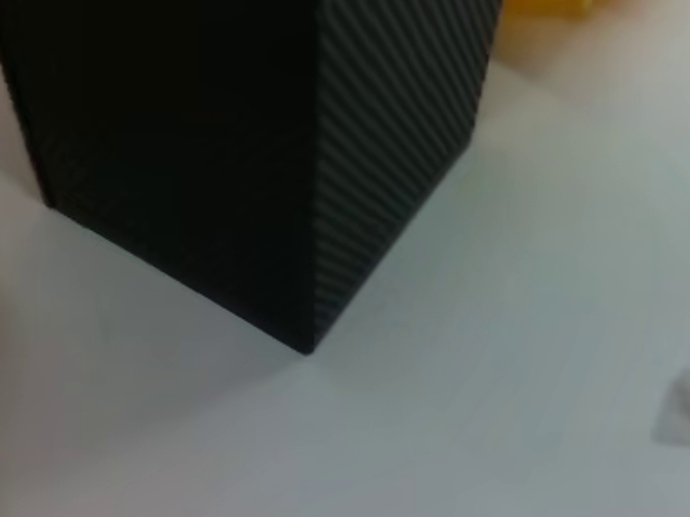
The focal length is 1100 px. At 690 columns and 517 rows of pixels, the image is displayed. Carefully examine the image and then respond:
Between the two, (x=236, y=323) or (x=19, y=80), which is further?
(x=236, y=323)

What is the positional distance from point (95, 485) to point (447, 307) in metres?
0.08

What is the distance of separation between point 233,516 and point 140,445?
0.02m

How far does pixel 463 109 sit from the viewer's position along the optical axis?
0.784 ft

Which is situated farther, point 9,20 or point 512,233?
point 512,233

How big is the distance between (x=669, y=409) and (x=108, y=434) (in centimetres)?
11.2

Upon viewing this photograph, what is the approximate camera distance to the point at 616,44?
0.28 m

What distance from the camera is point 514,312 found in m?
0.24

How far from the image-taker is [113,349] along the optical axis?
23.0 cm

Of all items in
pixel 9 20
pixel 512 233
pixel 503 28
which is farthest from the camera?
pixel 503 28

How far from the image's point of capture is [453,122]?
237 millimetres

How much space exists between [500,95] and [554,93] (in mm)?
14

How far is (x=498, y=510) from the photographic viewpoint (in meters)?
0.21

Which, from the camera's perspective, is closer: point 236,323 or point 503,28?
point 236,323

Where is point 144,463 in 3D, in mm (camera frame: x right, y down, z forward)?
(-38, 39, 217)

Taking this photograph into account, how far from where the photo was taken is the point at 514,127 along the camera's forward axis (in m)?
0.27

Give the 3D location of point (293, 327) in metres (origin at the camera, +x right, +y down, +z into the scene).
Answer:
(-0.010, 0.014, 0.223)

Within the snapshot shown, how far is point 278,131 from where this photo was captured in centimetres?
17.3

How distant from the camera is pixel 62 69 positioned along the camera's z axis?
197mm

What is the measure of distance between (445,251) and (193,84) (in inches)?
3.42

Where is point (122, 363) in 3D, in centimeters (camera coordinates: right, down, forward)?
(-4.4, 2.1, 22.8)

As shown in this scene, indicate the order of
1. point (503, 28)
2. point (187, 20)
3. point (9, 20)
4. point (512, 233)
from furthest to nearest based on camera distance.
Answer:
point (503, 28) > point (512, 233) > point (9, 20) > point (187, 20)

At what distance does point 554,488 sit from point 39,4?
13.0 centimetres
